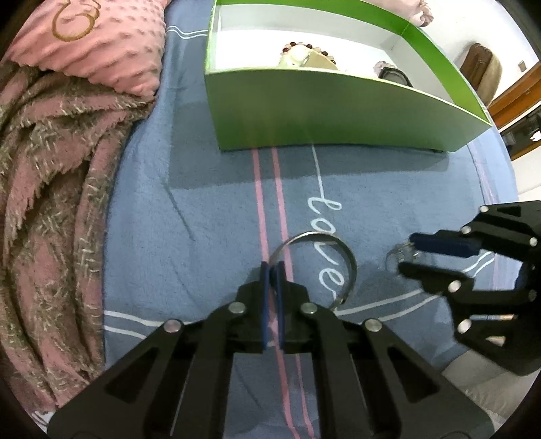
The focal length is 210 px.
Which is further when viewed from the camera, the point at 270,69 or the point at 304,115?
the point at 304,115

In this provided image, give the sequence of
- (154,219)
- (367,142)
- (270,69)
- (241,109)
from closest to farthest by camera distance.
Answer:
(270,69) < (241,109) < (154,219) < (367,142)

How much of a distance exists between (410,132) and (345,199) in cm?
8.6

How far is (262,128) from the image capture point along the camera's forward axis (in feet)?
0.392

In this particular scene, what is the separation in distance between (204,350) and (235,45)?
25.6 centimetres

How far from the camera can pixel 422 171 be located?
16.5 cm

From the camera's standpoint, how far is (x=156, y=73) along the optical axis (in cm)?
13.0

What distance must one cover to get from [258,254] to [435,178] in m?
0.197

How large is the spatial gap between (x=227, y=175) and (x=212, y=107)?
0.052 metres

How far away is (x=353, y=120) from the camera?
0.119m

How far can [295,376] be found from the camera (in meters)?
0.113

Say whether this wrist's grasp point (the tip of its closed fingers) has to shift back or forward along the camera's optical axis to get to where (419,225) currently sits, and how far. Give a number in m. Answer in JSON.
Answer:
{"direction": "forward", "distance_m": 0.021}

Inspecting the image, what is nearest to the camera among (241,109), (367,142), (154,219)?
(241,109)

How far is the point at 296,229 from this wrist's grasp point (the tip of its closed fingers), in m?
0.031

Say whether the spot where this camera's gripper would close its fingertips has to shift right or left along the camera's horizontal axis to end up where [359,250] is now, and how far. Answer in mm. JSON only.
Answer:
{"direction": "right", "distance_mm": 65}

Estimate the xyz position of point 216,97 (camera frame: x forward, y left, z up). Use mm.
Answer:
(86, 26, 57)

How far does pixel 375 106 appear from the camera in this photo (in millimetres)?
104

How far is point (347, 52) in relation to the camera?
18.8 cm

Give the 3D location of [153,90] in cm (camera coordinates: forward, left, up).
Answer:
(13.3, 10.0, 10.7)

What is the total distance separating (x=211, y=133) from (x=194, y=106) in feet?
0.109

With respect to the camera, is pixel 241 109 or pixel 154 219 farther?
pixel 154 219

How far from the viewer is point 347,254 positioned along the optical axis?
5.39 inches

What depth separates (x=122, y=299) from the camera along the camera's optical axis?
0.108 metres

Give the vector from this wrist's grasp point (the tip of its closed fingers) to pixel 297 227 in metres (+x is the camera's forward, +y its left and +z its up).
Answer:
(0.005, -0.018, 0.027)

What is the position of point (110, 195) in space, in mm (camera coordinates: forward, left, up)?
(121, 120, 15)

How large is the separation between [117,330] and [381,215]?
219 millimetres

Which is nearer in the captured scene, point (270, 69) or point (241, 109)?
point (270, 69)
